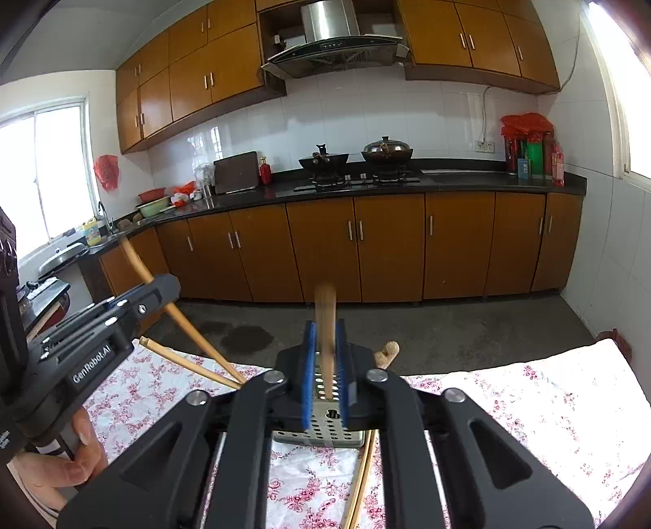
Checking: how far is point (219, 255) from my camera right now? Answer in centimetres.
It's 162.8 centimetres away.
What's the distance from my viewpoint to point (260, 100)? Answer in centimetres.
159.8 centimetres or so.
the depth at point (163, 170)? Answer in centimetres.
Roughly 207.8 centimetres.
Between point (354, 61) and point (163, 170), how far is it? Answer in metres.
Looks like 2.073 metres.
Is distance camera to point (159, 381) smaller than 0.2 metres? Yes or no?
No.
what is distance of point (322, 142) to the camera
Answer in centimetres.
Its depth is about 171.3 centimetres.
